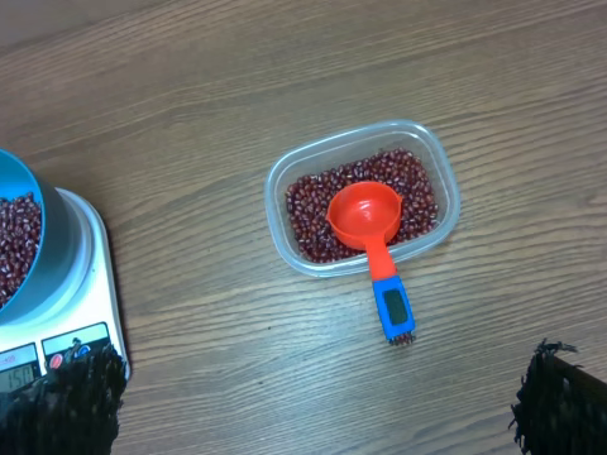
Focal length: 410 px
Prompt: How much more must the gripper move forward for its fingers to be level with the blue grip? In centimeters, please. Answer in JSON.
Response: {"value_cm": 18.6}

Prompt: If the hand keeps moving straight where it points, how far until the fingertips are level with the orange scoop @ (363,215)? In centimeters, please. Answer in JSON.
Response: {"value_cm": 28.0}

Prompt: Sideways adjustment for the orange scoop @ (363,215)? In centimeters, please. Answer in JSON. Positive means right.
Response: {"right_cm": 3.1}

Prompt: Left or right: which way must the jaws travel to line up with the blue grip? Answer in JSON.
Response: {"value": "right"}

